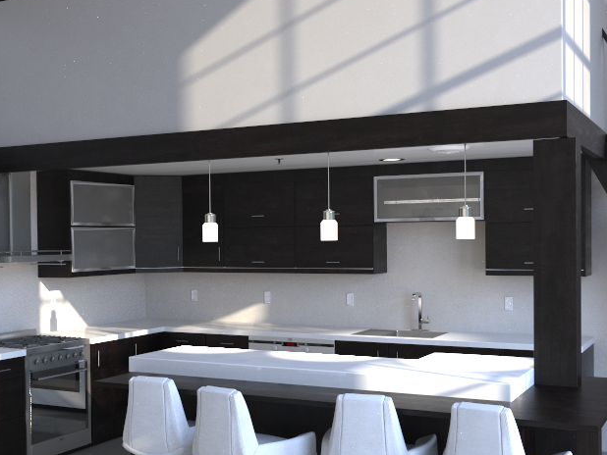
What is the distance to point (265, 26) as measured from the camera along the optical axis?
553 cm

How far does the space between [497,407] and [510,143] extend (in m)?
2.50

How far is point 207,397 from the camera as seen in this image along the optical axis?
14.0 feet

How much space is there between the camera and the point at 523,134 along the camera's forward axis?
15.9 feet

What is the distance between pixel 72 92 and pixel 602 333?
4.41 meters

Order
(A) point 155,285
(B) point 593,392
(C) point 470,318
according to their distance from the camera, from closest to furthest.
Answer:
(B) point 593,392, (C) point 470,318, (A) point 155,285

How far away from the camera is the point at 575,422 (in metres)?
3.84

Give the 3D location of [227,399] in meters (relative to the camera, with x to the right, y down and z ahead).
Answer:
(-0.37, 0.84, 4.18)

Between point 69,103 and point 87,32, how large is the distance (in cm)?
52

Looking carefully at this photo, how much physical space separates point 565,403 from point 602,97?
9.50 ft

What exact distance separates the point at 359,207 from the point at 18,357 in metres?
3.04

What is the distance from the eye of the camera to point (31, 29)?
635cm

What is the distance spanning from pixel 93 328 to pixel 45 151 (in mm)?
2064

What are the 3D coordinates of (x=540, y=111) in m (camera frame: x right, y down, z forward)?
(1.26, -0.62, 4.80)

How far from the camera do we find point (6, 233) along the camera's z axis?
6.61 m

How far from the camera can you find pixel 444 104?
5047 millimetres

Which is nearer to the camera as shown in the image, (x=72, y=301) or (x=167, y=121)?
(x=167, y=121)

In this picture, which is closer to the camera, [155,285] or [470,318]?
[470,318]

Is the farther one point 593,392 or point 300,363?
point 300,363

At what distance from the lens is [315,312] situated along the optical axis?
26.0 feet

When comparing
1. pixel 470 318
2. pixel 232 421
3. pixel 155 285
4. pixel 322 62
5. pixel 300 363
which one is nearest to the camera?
pixel 232 421

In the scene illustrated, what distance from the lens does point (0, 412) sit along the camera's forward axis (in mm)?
5953

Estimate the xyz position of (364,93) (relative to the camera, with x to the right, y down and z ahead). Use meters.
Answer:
(0.36, -0.79, 5.25)
